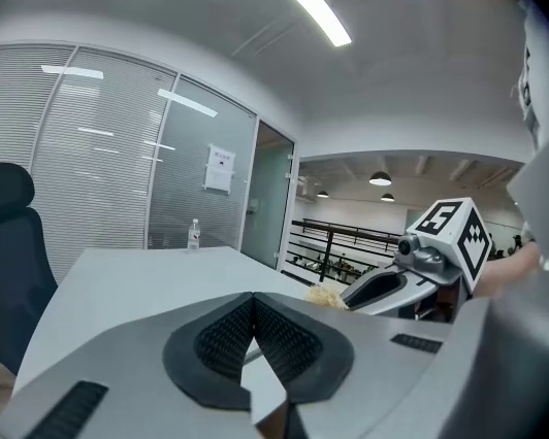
Measured in 3D, the distance from pixel [247, 182] to pixel [349, 108] is one hundred eighty centimetres.
Of pixel [389, 203] and pixel [190, 193], the camera is closer to pixel [190, 193].
Of pixel [349, 108] and pixel [239, 301], the camera is closer to pixel [239, 301].
Comparing pixel [144, 126] and pixel [247, 182], the more distant object is pixel [247, 182].
Pixel [381, 207] has a depth from the camera of two hundred ninety-one centimetres.
Straight-line distance, pixel [389, 203] to pixel [381, 207]: eighteen centimetres.
